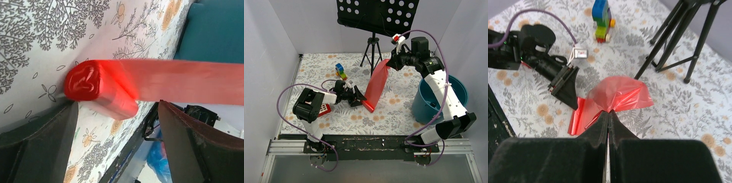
the roll at pixel (96, 87) lateral displacement = Left 0.5 inches
